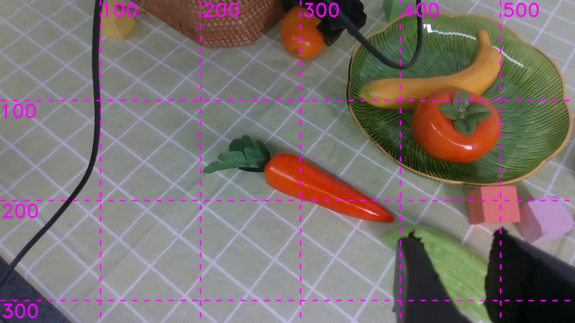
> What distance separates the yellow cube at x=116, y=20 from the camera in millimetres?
543 millimetres.
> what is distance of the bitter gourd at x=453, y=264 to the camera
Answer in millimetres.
370 millimetres.
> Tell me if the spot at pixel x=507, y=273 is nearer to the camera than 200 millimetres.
Yes.
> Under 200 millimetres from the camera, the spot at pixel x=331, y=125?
No.
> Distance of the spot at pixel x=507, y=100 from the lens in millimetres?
502 millimetres.
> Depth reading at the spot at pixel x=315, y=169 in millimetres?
429 millimetres.
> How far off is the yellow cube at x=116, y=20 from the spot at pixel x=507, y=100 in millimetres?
511 millimetres.
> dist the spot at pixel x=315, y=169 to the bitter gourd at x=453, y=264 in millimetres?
161 millimetres.
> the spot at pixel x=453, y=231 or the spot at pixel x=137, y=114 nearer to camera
The spot at pixel x=453, y=231.
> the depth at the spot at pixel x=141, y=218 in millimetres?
438 millimetres.
